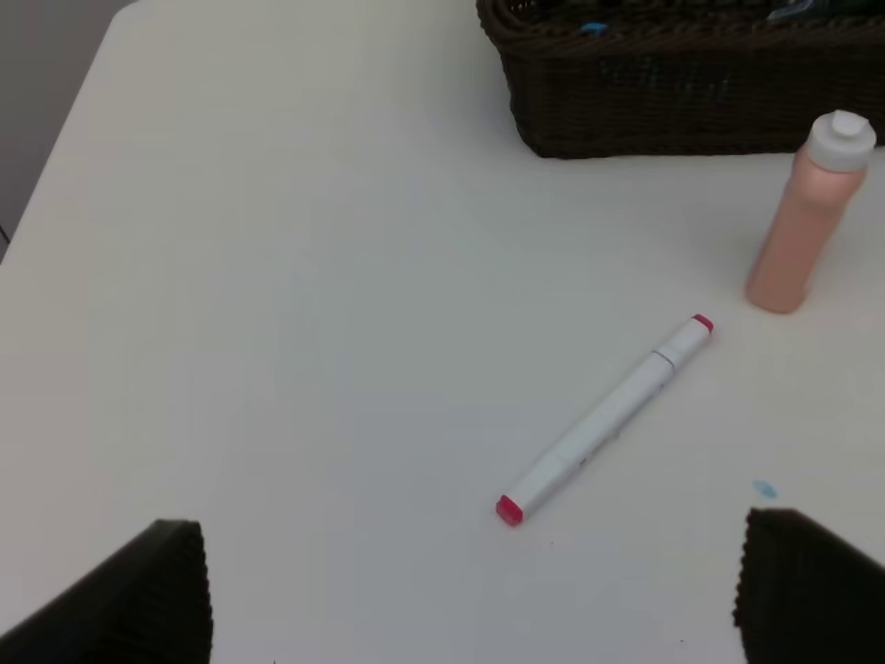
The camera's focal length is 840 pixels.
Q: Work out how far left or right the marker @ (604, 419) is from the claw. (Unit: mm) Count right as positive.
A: +76
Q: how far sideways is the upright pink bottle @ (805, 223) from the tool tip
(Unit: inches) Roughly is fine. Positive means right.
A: +7
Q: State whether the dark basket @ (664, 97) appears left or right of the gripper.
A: right
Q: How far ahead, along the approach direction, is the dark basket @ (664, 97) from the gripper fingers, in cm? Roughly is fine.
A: 40
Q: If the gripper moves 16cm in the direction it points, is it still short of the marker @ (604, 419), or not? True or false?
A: True.
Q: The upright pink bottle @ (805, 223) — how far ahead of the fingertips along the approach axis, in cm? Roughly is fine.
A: 30
